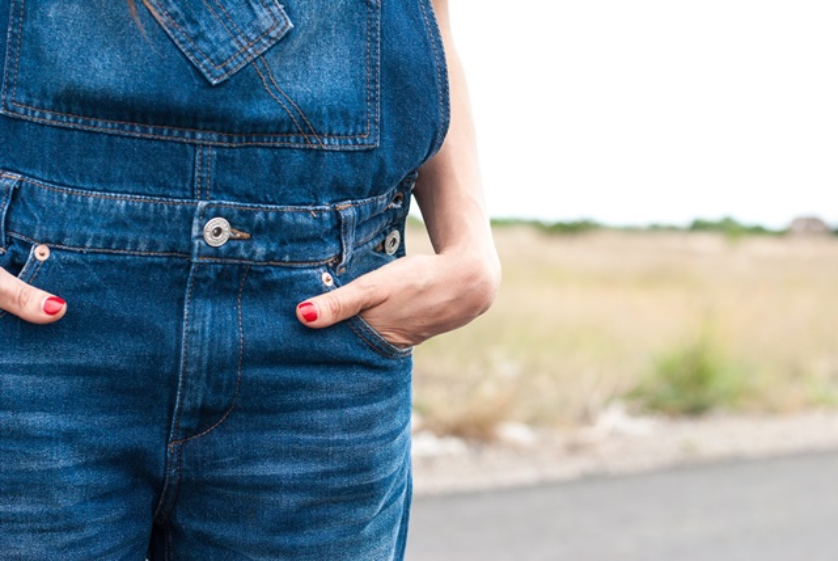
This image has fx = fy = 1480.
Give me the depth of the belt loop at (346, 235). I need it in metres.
1.063 m from the camera.
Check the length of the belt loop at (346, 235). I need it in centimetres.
It's about 5.0 cm long.
